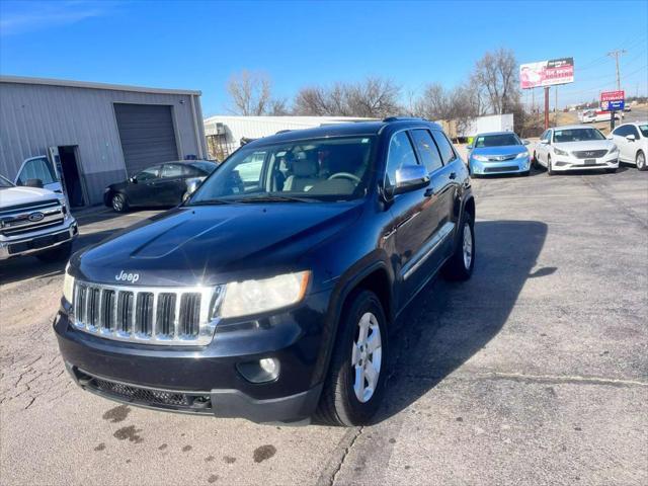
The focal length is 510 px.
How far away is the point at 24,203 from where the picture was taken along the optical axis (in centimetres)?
741

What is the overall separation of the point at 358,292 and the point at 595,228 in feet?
21.7

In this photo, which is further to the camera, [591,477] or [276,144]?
[276,144]

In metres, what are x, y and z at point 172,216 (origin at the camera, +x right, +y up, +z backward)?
(-1.10, 0.19, -3.68)

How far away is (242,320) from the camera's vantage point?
7.89ft

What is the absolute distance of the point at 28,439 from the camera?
3176mm

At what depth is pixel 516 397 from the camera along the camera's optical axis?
3201mm

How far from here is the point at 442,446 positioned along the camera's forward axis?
2768 millimetres

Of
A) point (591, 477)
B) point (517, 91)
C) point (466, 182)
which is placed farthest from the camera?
point (517, 91)

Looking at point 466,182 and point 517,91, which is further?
point 517,91

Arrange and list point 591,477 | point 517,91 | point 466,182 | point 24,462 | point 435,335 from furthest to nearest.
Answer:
1. point 517,91
2. point 466,182
3. point 435,335
4. point 24,462
5. point 591,477

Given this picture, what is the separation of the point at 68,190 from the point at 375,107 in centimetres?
5271

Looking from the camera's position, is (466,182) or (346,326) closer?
(346,326)

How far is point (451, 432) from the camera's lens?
114 inches

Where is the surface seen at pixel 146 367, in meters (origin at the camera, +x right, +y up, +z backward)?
(-0.87, -0.61, -2.49)

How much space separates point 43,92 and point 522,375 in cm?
1849

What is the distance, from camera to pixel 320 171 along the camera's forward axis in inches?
149

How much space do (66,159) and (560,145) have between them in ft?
55.9

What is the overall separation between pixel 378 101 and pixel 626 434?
66637mm

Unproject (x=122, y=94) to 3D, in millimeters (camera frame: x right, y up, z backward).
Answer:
(-8122, 5964, -20422)

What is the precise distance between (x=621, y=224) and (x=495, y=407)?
6.50m

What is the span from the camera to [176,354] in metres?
2.43

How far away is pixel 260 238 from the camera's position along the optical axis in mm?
2773
